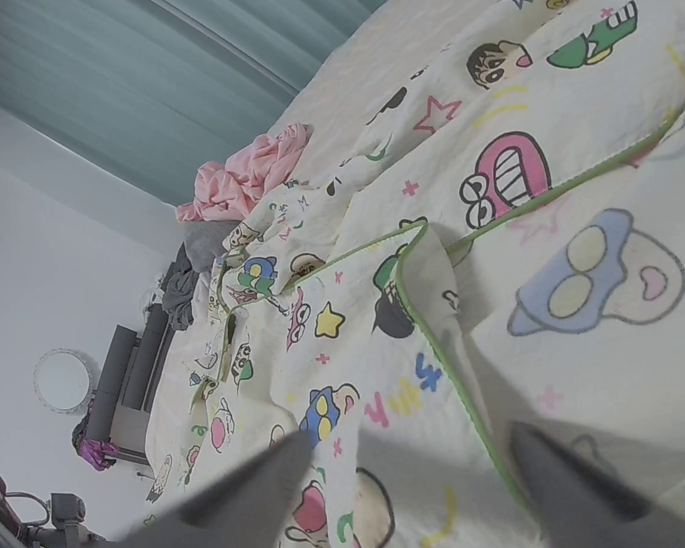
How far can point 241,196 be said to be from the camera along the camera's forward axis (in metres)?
0.547

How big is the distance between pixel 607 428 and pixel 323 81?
988 millimetres

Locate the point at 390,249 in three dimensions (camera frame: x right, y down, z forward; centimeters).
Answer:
(2.3, -1.2, 15.1)

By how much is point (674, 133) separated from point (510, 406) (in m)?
0.096

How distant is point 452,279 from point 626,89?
9.6cm

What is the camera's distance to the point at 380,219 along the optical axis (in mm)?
158

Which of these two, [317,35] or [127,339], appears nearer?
[317,35]

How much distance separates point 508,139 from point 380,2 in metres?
1.500

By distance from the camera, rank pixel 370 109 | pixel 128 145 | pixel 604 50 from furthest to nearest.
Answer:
pixel 128 145 → pixel 370 109 → pixel 604 50

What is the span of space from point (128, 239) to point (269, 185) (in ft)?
7.782

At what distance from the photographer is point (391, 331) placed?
0.103m

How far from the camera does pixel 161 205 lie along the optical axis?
97.90 inches

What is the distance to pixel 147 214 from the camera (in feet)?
7.882

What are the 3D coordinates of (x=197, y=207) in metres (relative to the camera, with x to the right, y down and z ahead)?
(-0.306, -0.137, 0.627)

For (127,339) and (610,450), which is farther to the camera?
(127,339)

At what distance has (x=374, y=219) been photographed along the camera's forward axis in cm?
16.2

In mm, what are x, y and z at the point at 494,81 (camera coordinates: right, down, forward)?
(72, -98, 126)

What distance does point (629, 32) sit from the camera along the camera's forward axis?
0.225 feet

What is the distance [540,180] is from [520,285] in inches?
1.56

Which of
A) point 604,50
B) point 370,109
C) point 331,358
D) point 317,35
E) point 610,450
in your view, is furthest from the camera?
point 317,35

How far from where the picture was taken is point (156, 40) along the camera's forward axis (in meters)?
1.325

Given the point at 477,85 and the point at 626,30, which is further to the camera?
the point at 477,85

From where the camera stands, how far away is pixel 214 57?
4.623 feet
